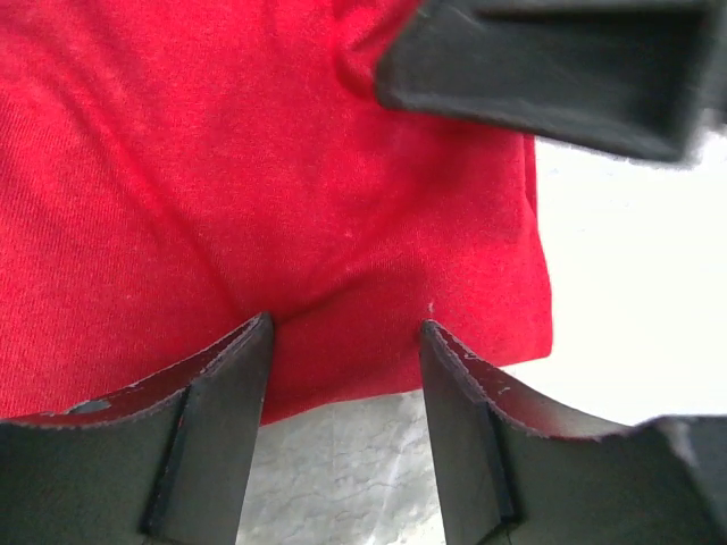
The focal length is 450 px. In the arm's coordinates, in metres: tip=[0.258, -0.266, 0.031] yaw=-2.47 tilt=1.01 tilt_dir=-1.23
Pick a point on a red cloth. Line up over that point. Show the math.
Red cloth: pixel (208, 170)
Where the gripper would land: (337, 327)
Offset right in the image ≈ -0.044 m
Offset up in the image ≈ 0.050 m
Image right, in the arm's axes = (cos(yaw), sin(yaw)) = (cos(-2.47), sin(-2.47)) = (-0.783, -0.622)
Image up, in the arm's axes = (-sin(yaw), cos(yaw)) = (0.622, -0.783)
Move = offset right × image right + offset up × image up = -0.044 × (-0.783, -0.622) + 0.050 × (0.622, -0.783) = (0.066, -0.012) m
New position = tip + move = (0.258, -0.266) + (0.066, -0.012) = (0.324, -0.278) m
Length of the move = √(0.066² + (-0.012)²) = 0.067 m
Lined up to begin with (within 0.02 m)? 0.067 ≥ 0.02, so no
